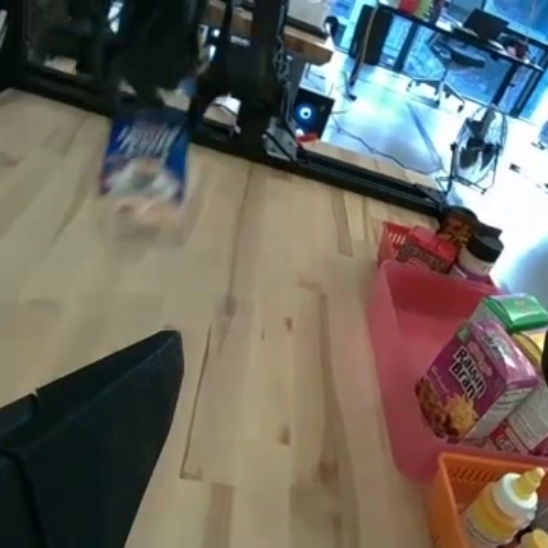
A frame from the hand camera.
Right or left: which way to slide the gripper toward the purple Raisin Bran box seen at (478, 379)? right
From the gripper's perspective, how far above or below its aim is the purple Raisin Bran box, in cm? down 18.7
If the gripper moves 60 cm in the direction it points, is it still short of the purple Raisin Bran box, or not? no
